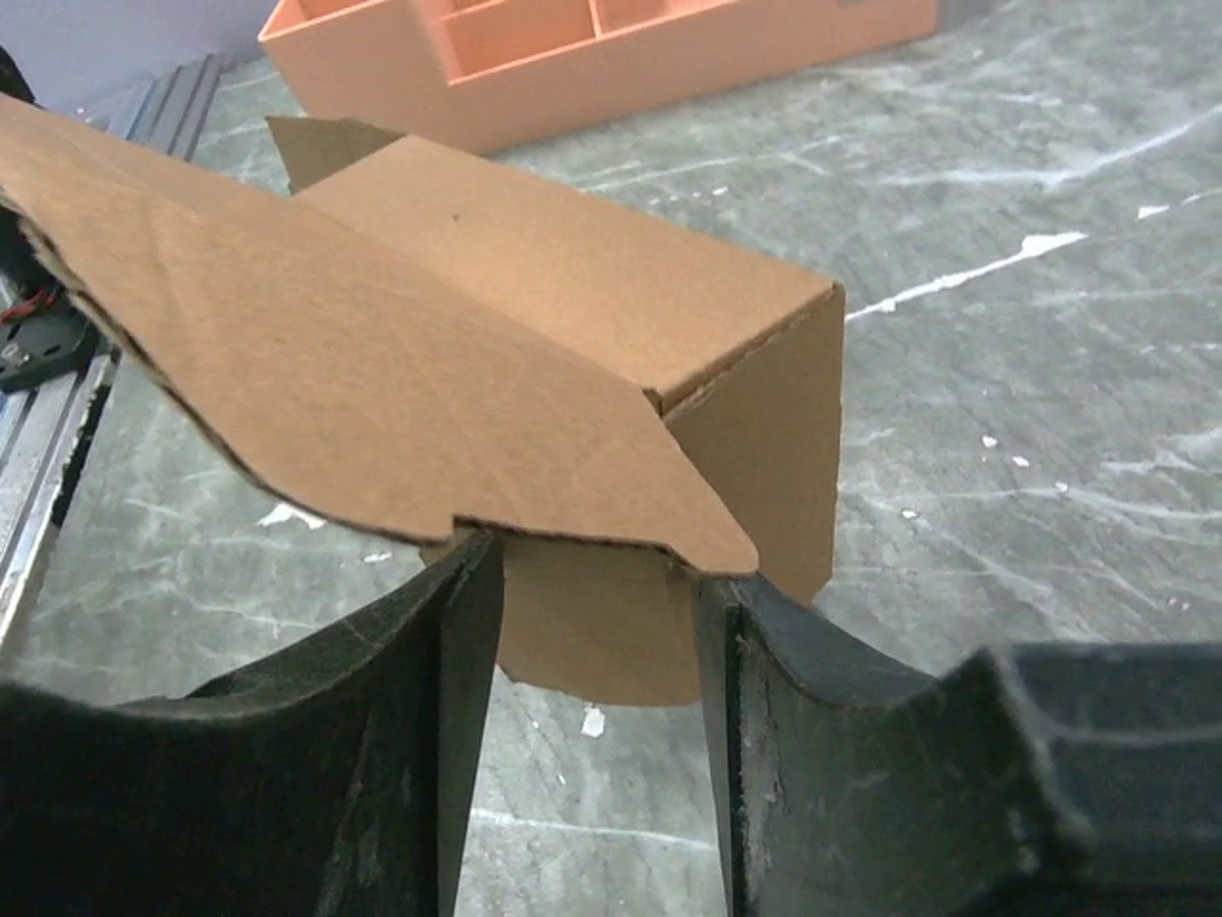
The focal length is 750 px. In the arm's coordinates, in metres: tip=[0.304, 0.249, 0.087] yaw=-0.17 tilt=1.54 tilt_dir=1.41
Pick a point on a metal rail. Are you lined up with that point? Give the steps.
Metal rail: at (48, 425)
Going straight down, the gripper lands at: (609, 537)
Gap right in the picture: about -0.324 m
Gap up in the picture: about 0.162 m
Picture right, in the arm's axes = (cos(yaw), sin(yaw)) = (cos(-0.17), sin(-0.17)) = (0.986, -0.169)
Picture up, in the arm's axes = (-sin(yaw), cos(yaw)) = (0.169, 0.986)
Move = gap right * picture right + gap up * picture up = -0.324 * (0.986, -0.169) + 0.162 * (0.169, 0.986) = (-0.292, 0.214) m
Target = tip + move = (0.304, 0.249) + (-0.292, 0.214) = (0.012, 0.463) m
Length of the move = sqrt((-0.292)^2 + 0.214^2) = 0.362 m
Lined up (within 0.02 m)? 0.362 >= 0.02, so no
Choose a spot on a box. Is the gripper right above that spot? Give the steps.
Box: at (482, 77)
Going straight down, the gripper lands at: (609, 537)
Gap right in the picture: about -0.084 m
Gap up in the picture: about 0.306 m
Picture right, in the arm's axes = (cos(yaw), sin(yaw)) = (cos(-0.17), sin(-0.17)) = (0.986, -0.169)
Picture up, in the arm's axes = (-sin(yaw), cos(yaw)) = (0.169, 0.986)
Move = gap right * picture right + gap up * picture up = -0.084 * (0.986, -0.169) + 0.306 * (0.169, 0.986) = (-0.031, 0.316) m
Target = tip + move = (0.304, 0.249) + (-0.031, 0.316) = (0.273, 0.565) m
Length of the move = sqrt((-0.031)^2 + 0.316^2) = 0.318 m
Lined up (within 0.02 m)? 0.318 >= 0.02, so no
